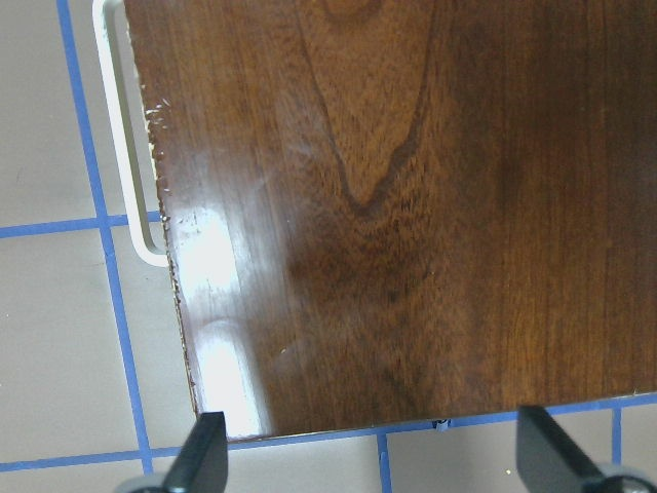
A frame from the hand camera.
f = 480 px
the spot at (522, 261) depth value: 24 centimetres.
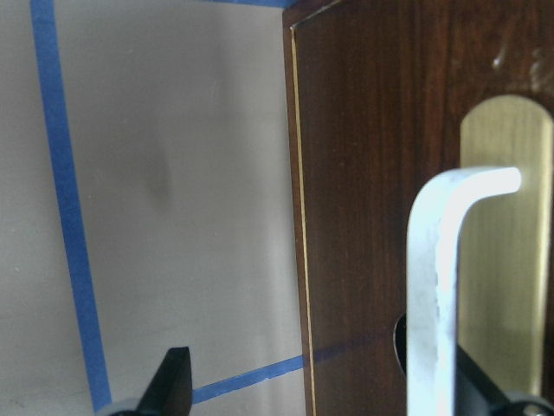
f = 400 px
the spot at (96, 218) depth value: 22 centimetres.
